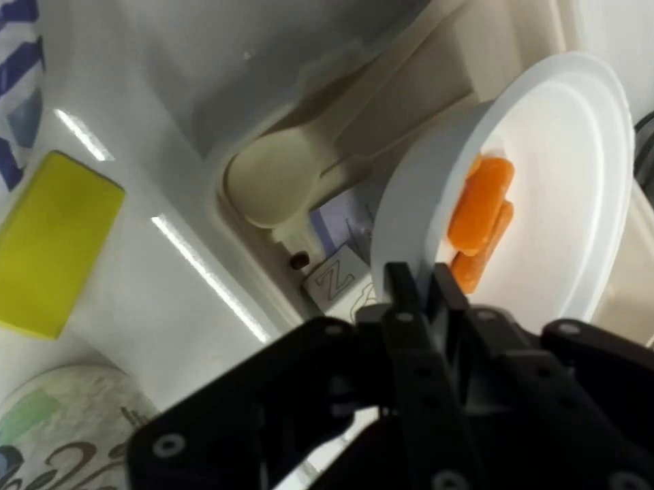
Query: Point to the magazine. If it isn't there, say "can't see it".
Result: can't see it
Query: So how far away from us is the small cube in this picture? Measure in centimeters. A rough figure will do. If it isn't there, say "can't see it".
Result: 24
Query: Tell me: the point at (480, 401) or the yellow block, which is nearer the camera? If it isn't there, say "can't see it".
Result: point at (480, 401)
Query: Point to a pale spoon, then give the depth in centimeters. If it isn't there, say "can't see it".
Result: (272, 176), 22 cm
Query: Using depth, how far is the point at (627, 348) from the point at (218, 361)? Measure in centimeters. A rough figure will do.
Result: 18
